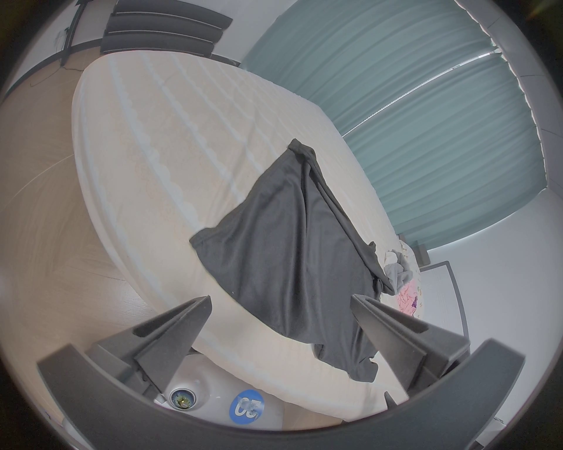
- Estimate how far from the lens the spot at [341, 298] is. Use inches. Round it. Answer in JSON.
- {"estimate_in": 11}
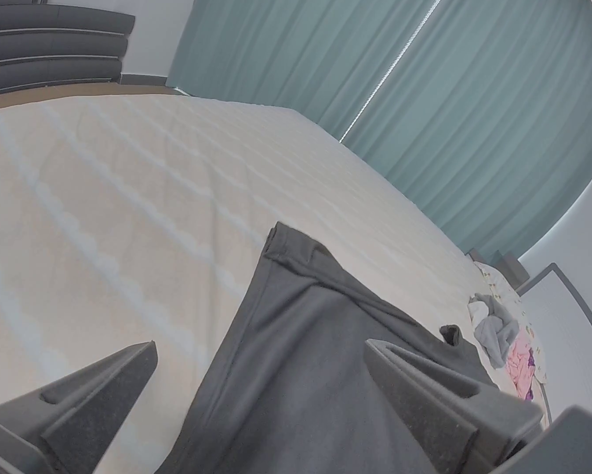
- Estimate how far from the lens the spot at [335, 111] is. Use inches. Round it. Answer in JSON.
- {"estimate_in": 56}
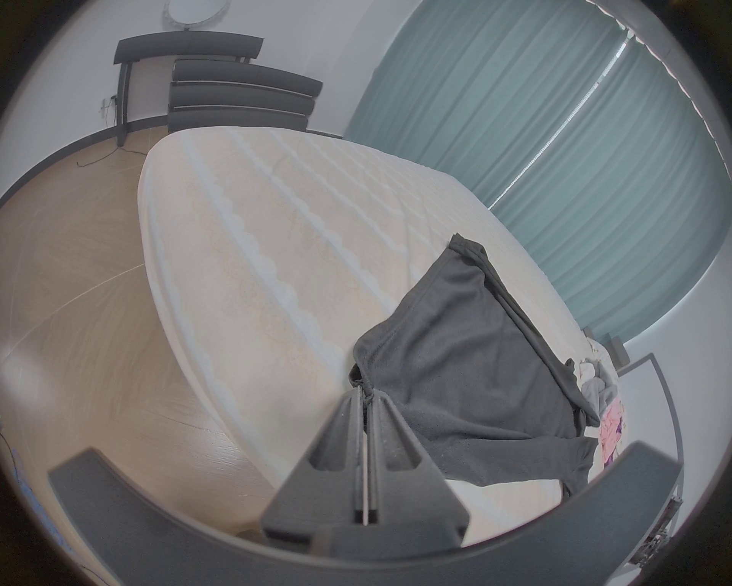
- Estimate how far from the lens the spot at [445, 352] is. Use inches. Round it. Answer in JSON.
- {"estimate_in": 6}
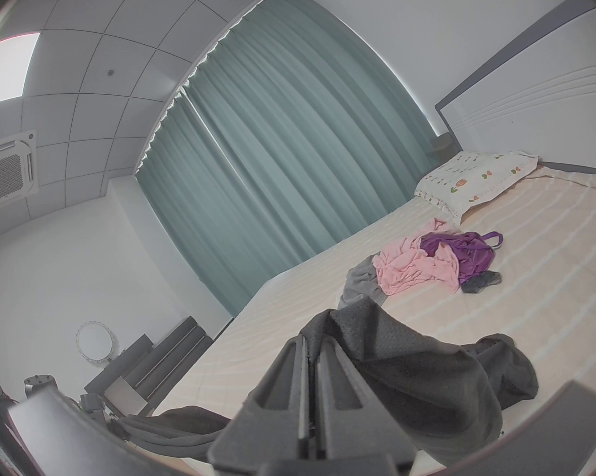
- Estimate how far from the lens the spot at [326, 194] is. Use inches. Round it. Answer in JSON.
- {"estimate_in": 65}
